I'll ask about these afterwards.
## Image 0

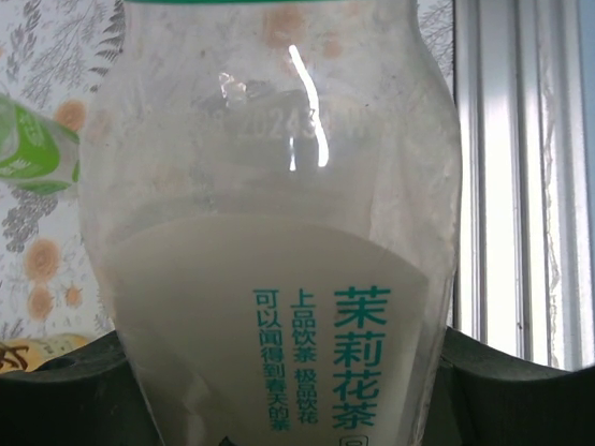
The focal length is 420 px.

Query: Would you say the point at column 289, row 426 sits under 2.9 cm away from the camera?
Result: No
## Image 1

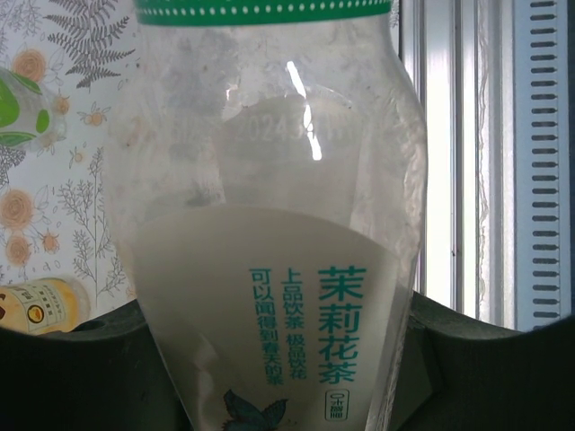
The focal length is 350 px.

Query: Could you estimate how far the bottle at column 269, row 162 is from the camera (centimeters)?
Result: About 5.4 cm
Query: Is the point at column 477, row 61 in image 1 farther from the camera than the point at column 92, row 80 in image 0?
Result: No
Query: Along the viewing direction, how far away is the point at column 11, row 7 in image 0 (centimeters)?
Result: About 47.6 cm
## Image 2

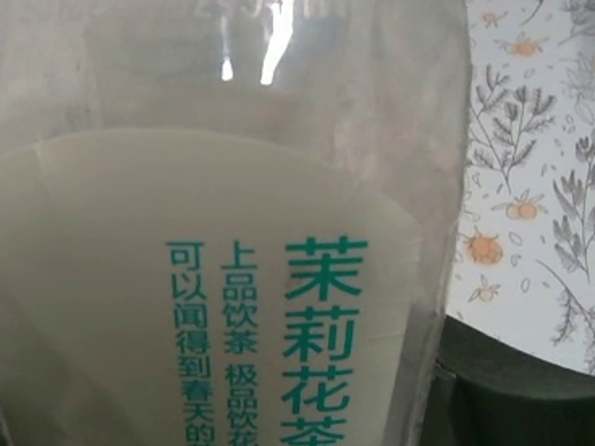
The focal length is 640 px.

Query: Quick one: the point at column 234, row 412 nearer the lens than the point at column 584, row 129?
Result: Yes
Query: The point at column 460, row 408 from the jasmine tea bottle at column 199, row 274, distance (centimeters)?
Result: About 3.4 cm
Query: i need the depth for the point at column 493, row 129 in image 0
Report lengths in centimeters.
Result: About 33.3 cm
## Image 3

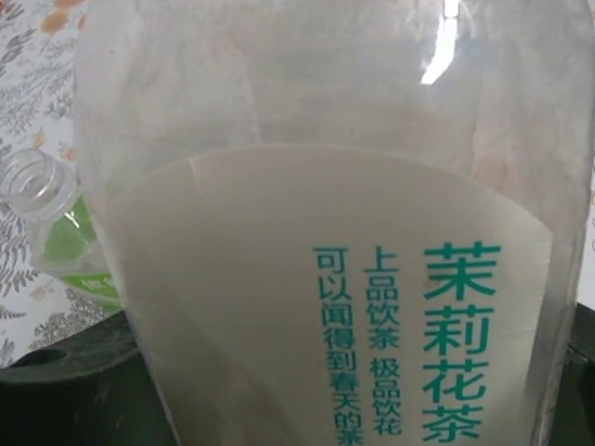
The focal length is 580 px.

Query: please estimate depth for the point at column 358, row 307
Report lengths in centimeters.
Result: About 6.3 cm
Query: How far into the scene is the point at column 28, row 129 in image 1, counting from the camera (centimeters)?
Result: About 31.5 cm
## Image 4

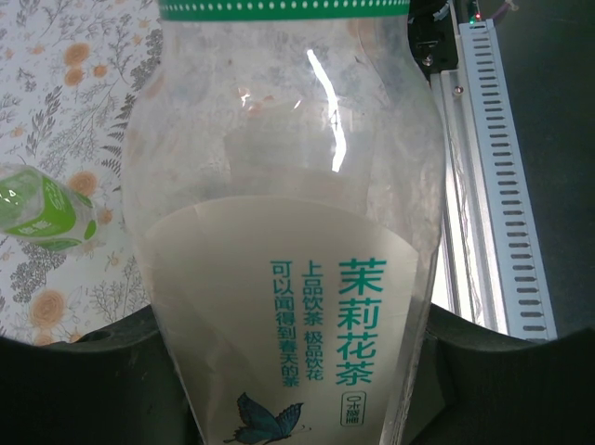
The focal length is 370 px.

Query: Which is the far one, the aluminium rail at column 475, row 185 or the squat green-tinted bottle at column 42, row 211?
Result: The aluminium rail
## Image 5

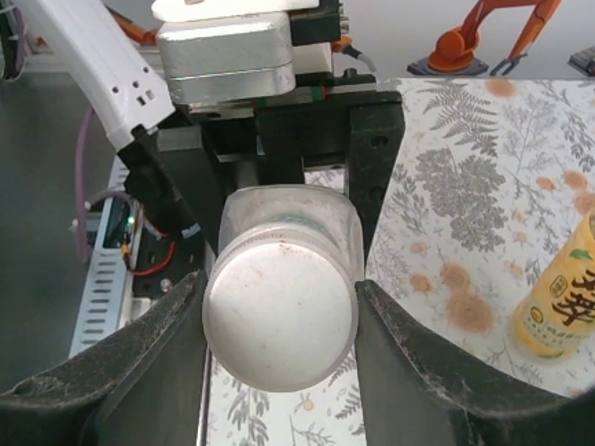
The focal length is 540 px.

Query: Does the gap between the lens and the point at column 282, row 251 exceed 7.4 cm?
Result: Yes
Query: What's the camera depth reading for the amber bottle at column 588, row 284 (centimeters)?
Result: About 41.0 cm
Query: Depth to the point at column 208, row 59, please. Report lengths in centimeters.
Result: About 16.6 cm
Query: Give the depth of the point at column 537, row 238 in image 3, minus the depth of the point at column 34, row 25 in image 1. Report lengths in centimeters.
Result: -30.6 cm
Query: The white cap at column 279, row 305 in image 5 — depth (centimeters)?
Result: About 13.1 cm
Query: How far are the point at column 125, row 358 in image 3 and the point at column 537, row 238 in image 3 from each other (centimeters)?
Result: About 5.1 cm
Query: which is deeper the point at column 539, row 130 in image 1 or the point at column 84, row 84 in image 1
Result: The point at column 84, row 84 in image 1
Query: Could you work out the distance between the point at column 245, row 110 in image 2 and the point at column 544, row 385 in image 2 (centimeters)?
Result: About 4.6 cm
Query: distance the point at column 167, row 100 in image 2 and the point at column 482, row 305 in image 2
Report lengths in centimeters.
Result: About 36.8 cm
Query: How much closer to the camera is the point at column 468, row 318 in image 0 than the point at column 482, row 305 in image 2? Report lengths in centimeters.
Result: 8.6 cm
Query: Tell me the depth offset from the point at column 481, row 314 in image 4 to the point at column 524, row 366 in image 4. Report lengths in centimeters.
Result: About -29.1 cm
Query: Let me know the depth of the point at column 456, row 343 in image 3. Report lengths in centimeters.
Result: About 6.5 cm
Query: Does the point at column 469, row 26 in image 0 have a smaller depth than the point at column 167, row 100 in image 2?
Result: No
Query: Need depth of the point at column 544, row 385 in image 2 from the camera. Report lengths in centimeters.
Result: About 7.5 cm
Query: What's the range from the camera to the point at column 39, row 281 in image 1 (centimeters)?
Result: About 31.1 cm
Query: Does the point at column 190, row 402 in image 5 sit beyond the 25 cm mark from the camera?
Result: No
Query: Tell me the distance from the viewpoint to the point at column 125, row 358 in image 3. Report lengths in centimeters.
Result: About 7.5 cm
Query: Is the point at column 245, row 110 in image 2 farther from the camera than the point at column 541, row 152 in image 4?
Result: No
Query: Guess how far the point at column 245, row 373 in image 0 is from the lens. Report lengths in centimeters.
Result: About 6.2 cm
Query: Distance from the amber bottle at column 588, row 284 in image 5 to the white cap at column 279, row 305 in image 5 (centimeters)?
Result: About 35.9 cm
